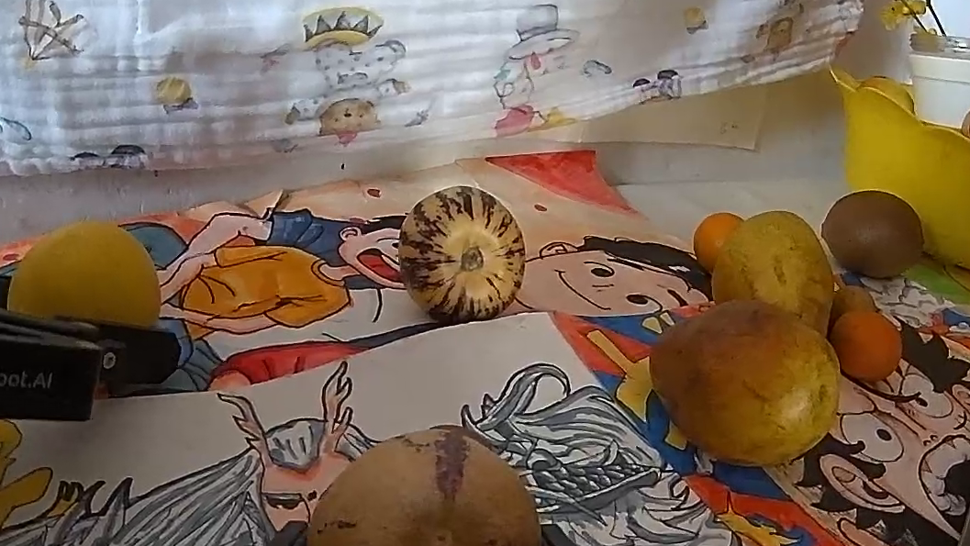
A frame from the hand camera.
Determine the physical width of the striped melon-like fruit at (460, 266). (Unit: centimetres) That'd be about 4.8 centimetres.
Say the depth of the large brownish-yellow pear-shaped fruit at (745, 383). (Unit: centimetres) About 18.3 centimetres.
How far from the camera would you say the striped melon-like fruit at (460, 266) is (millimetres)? 248 millimetres, roughly.
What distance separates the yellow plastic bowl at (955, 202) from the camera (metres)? I'd estimate 0.326 metres.
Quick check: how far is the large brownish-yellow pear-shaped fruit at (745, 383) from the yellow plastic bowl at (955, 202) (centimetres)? I get 30.4 centimetres.
